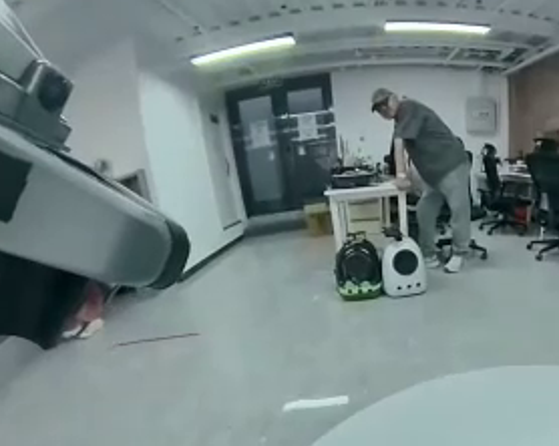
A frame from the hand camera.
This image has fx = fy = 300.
Let me know the depth of point (x=306, y=422).
(a) 3.5 feet
(b) 1.7 feet
(c) 0.8 feet
(a) 3.5 feet
Given point (x=465, y=113) and point (x=338, y=280), return the one farther from the camera.
(a) point (x=465, y=113)
(b) point (x=338, y=280)
(a) point (x=465, y=113)
Of point (x=401, y=59) and point (x=487, y=254), is the latter farther from the camera?
(a) No
(b) Yes
(a) No
Need depth of point (x=274, y=165) from the camera.
(a) 10.9 feet
(b) 68.0 feet
(c) 37.0 feet
(d) 20.1 feet
(d) 20.1 feet
In three-dimensional space, how far apart are point (x=401, y=59) and point (x=238, y=396)?
(a) 18.3 feet
(b) 40.0 feet
(c) 8.4 feet
(a) 18.3 feet
dist point (x=465, y=113) to point (x=487, y=254)?
(a) 11.3 feet
(b) 22.3 feet
(a) 11.3 feet
